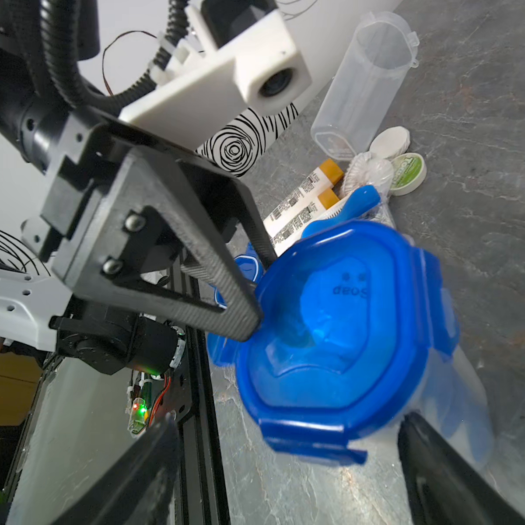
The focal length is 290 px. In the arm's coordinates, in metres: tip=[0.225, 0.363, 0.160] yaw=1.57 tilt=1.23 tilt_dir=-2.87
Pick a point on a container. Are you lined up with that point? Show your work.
Container: pixel (336, 327)
Spot straight below the gripper: (294, 429)
Offset right in the picture ≈ 0.018 m
Offset up in the picture ≈ 0.030 m
Picture right, in the arm's axes = (cos(yaw), sin(yaw)) = (cos(1.57), sin(1.57)) = (0.001, 1.000)
Picture up, in the arm's axes = (-sin(yaw), cos(yaw)) = (-1.000, 0.001)
Move = offset right × picture right + offset up × picture up = 0.018 × (0.001, 1.000) + 0.030 × (-1.000, 0.001) = (-0.030, 0.018) m
Goal = tip + move = (0.225, 0.363) + (-0.030, 0.018) = (0.195, 0.381) m
Length of the move = √((-0.030)² + 0.018²) = 0.035 m
Lined up (within 0.02 m)? 0.035 ≥ 0.02, so no
